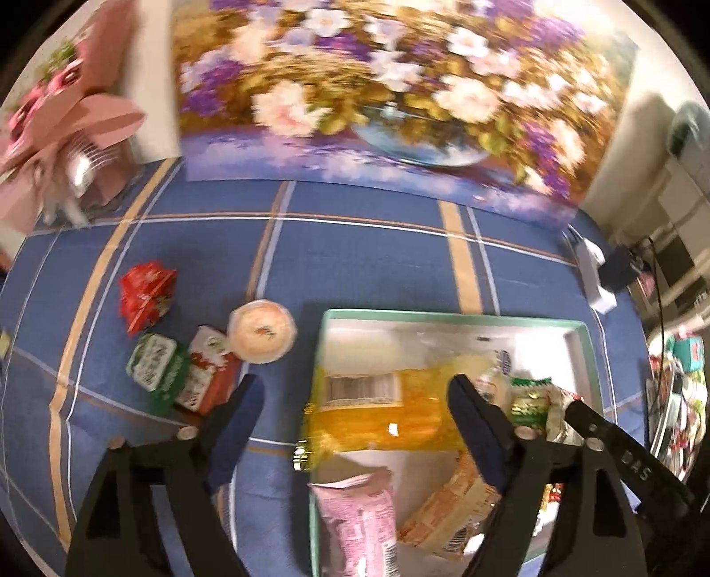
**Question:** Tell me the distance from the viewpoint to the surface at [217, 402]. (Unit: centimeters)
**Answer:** approx. 17.2 cm

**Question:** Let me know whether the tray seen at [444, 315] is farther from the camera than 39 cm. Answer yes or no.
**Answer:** no

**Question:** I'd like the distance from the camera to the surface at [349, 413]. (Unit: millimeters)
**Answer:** approx. 145 mm

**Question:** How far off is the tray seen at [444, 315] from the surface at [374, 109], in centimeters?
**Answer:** approx. 23.0 cm

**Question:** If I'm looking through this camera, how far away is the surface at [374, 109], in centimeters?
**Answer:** approx. 24.3 cm

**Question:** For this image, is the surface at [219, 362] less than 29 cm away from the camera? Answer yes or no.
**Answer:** yes

